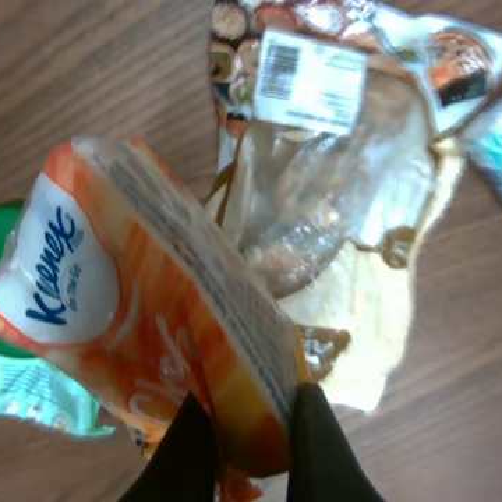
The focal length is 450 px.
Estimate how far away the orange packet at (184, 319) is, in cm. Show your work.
True size ≈ 6.3 cm
Endpoints: (24, 209), (293, 394)
Apparent size = √((293 − 24)² + (394 − 209)²) = 326 px
Distance = focal length × true size ÷ apparent size = 450 × 6.3 ÷ 326 = 8.7 cm
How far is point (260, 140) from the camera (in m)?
0.222
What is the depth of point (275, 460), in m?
0.079
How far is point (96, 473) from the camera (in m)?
0.307
